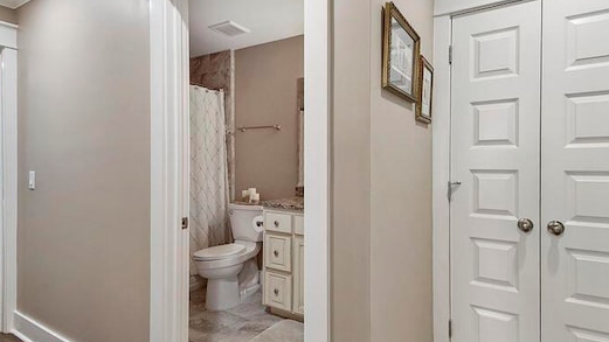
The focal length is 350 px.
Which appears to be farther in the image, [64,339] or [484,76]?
[64,339]

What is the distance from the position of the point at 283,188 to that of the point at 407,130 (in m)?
2.00

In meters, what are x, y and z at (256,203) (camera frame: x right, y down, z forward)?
(-0.45, 0.31, 3.23)

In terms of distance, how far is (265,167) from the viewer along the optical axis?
346 cm

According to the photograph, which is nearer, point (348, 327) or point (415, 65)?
point (348, 327)

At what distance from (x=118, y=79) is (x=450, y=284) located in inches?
82.2

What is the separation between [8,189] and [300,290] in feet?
7.19

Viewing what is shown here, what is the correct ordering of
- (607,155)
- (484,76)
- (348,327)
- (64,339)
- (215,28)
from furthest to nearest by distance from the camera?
(215,28) > (64,339) > (484,76) > (607,155) > (348,327)

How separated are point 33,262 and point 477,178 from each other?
2898 mm

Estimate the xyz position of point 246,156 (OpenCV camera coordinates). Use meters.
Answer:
(-0.61, -0.14, 3.61)

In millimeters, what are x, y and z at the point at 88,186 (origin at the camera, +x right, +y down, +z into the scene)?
(-1246, 89, 2021)

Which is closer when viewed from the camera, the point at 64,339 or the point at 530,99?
the point at 530,99

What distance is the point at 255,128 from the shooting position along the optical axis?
3.53m

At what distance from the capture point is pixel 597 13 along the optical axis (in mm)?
1507

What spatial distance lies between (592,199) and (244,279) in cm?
270

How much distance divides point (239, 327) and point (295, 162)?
58.1 inches

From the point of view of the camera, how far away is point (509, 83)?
1.70 meters

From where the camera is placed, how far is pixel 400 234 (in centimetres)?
141

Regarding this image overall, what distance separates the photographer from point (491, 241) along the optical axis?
1.76 meters

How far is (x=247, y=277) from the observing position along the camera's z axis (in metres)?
3.29

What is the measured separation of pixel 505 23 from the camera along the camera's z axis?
5.59ft

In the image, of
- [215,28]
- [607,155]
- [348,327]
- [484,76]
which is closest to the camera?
[348,327]

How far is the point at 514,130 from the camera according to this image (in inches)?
66.6
